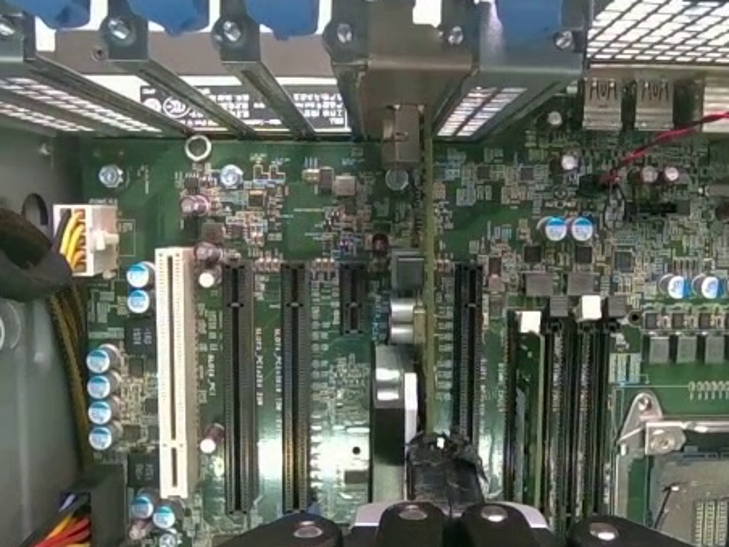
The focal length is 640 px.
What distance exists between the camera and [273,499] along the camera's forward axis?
0.775 ft

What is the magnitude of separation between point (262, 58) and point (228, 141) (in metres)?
0.108

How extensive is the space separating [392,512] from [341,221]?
0.133 meters

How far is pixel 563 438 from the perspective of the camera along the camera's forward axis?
231mm

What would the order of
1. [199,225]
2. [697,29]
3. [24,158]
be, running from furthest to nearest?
[199,225]
[24,158]
[697,29]

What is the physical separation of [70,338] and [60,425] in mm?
31

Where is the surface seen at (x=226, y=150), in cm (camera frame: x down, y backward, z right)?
(-4.3, -22.7, -4.8)

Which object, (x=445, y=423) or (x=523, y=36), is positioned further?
(x=445, y=423)

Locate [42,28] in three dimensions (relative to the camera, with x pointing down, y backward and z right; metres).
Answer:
(-0.045, -0.119, -0.059)

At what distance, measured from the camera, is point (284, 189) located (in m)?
0.228

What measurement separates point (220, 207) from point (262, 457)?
0.300ft

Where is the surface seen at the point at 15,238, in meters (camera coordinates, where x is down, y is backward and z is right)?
(-0.010, -0.182, -0.097)

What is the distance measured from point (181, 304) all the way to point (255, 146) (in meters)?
0.060

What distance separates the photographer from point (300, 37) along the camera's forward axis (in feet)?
0.375

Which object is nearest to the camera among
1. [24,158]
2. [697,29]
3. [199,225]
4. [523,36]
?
[523,36]

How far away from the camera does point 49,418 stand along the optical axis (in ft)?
0.727

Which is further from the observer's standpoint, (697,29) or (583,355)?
(583,355)

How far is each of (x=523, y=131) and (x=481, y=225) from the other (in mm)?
37

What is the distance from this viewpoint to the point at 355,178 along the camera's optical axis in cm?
22.7

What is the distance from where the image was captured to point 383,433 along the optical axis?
0.166 meters

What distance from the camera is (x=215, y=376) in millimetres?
232

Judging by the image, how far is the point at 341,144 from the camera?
0.740 ft

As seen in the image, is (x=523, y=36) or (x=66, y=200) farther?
(x=66, y=200)
